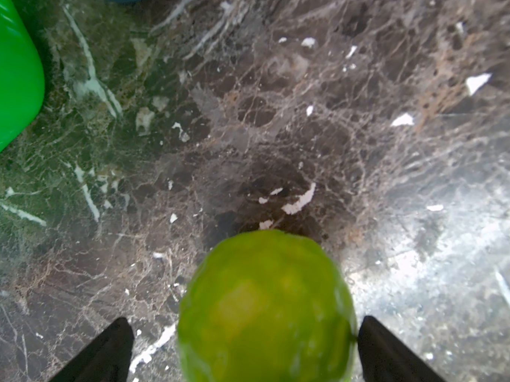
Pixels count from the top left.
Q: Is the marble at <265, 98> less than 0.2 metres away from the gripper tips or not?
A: yes
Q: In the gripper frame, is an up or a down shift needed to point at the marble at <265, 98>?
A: up
